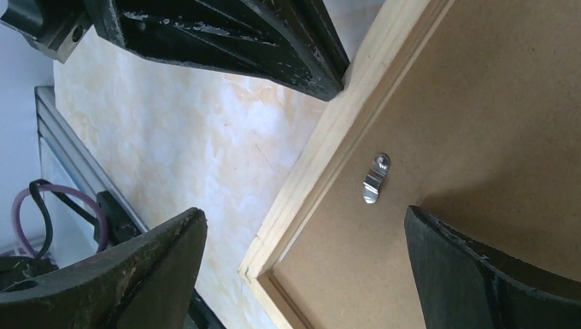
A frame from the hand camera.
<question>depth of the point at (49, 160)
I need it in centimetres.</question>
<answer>About 54.3 centimetres.</answer>
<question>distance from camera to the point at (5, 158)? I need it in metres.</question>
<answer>About 0.544 metres.</answer>
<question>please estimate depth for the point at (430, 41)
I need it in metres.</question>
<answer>About 0.129 metres.</answer>
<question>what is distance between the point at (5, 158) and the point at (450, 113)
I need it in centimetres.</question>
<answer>About 61.8 centimetres.</answer>
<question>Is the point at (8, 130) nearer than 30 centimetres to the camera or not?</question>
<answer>No.</answer>
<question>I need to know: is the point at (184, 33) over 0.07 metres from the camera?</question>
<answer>Yes.</answer>
